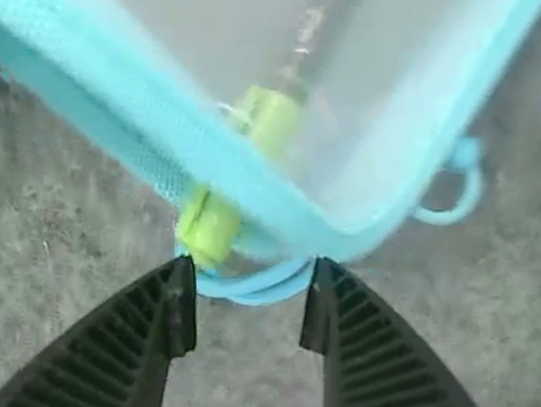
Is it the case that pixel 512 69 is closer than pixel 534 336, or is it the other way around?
pixel 512 69

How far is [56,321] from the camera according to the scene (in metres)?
0.230

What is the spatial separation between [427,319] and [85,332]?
0.542 ft

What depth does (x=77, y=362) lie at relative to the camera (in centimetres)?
9.7

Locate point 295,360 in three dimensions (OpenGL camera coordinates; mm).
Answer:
(10, -61, -241)

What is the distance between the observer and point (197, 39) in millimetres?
201

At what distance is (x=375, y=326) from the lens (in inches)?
4.35

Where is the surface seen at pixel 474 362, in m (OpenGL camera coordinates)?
(0.079, -0.062, -0.247)

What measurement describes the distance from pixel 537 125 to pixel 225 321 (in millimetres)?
132

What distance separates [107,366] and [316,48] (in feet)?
0.452

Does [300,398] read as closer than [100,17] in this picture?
No

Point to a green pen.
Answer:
[260, 114]

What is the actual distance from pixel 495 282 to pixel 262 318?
8.8 centimetres

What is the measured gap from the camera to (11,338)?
23.1cm

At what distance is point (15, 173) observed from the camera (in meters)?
0.212

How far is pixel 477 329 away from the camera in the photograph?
242 mm

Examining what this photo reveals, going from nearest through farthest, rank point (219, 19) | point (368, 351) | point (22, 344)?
1. point (368, 351)
2. point (219, 19)
3. point (22, 344)

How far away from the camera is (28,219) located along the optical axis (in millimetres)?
217
